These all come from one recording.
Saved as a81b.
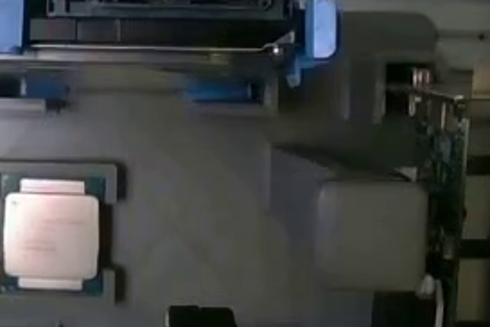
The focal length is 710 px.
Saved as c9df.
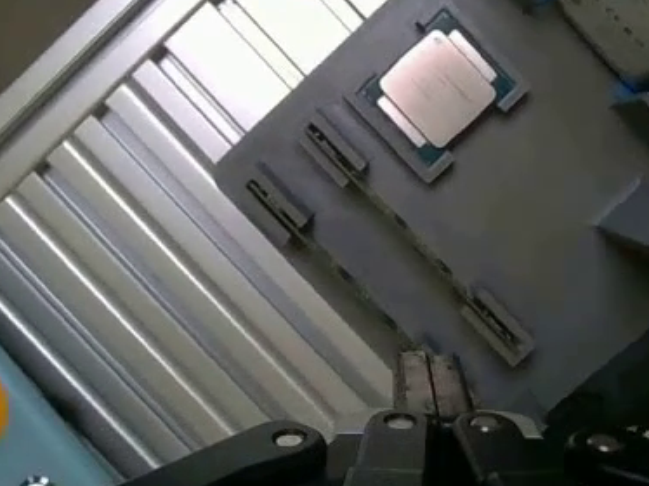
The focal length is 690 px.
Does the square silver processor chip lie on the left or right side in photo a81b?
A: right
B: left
B

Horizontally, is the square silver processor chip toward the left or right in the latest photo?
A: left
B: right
B

